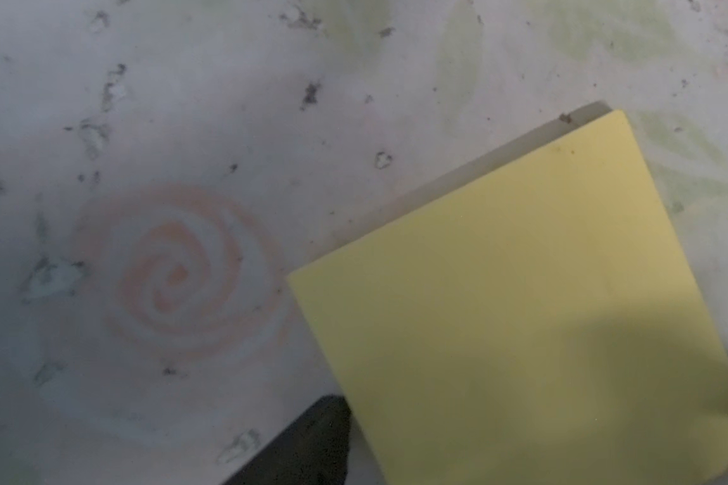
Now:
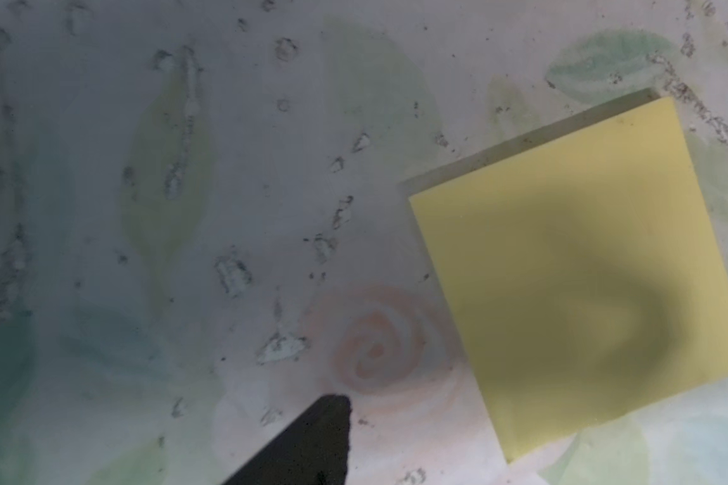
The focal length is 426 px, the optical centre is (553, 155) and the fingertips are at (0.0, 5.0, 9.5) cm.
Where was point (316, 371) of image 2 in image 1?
[101, 308]
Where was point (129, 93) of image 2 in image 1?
out of view
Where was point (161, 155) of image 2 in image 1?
out of view
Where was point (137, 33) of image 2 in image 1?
out of view
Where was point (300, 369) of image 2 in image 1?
[80, 306]
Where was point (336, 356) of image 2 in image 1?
[125, 285]
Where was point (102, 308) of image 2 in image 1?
out of view
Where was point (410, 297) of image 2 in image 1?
[216, 197]
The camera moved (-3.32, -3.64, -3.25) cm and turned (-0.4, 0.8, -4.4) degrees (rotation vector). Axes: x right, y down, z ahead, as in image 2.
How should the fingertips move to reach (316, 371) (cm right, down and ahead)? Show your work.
Match in image 1: (101, 308)
Lens distortion: small
With the camera's turn undone = (101, 308) rotated by (0.4, -0.8, 4.4) degrees = (79, 271)
Disparity in x = 79 - 316 = -237 px
Pixels from centre = 79 - 553 = -474 px
Depth = (focal length · move right - pixels from centre · move ahead) / disparity = (426 · (-3.32) - (-474) · (-3.25)) / (-237) = (-1414.32 - 1540.5) / (-237) = -2954.82 / (-237) = 12.5 cm
Right of the camera ≈ -7.0 cm
Down from the camera ≈ 5.8 cm
Offset = (right, down, depth) - fingertips = (-7.0, 5.8, 12.5) - (0.0, 5.0, 9.5) = (-7.0, 0.8, 3.0) cm
Would closing now pinch that exact spot? no
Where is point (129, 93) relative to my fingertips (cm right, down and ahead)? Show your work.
Match in image 1: out of view, so can't triangulate
Depth by eye ≈ 11.6 cm
Right of the camera = (x - centre x) · depth / focal length = (129 - 553) · 11.6 / 426 = -11.5 cm
Down from the camera = (y - centre y) · depth / focal length = (93 - 155) · 11.6 / 426 = -1.7 cm
Offset = (right, down, depth) - fingertips = (-11.5, -1.7, 11.6) - (0.0, 5.0, 9.5) = (-11.5, -6.7, 2.1) cm
Would closing now pinch that exact spot? no
